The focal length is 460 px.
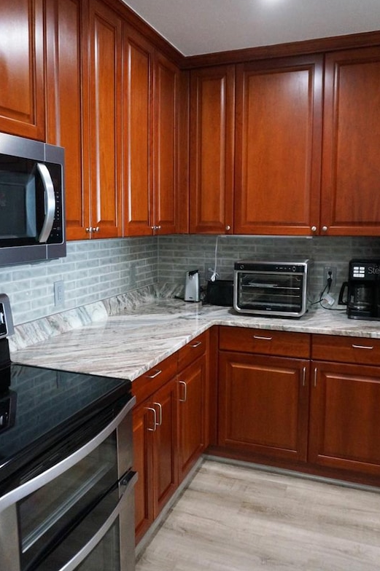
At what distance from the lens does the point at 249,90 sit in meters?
2.78

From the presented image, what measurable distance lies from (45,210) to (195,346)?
1.21m

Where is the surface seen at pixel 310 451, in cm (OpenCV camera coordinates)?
(68, 94, 266)

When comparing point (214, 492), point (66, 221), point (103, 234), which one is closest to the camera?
point (66, 221)

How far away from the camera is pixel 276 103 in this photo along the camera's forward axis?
2.74m

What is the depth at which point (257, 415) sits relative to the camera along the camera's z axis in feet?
8.97

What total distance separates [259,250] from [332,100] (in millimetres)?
1040

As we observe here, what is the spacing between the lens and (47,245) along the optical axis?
1588 millimetres

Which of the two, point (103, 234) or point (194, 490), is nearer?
point (103, 234)

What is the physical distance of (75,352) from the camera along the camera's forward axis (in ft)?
6.35

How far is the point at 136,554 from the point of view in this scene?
1962 millimetres

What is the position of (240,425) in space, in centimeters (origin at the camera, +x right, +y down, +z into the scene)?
(30, 83, 277)

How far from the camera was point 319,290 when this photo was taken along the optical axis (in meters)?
3.04

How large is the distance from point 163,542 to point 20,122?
74.6 inches

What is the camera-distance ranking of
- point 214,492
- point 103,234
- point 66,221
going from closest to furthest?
point 66,221 → point 103,234 → point 214,492

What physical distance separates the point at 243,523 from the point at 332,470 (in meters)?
0.67

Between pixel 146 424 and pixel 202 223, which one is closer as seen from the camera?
pixel 146 424

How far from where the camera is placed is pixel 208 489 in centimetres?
258

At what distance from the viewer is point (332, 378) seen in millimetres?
2566

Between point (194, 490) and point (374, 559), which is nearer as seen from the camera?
point (374, 559)

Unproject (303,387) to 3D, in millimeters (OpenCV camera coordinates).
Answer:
(634, 570, 2616)

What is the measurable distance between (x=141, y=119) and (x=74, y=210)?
84cm

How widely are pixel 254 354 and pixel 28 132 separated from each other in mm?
1736
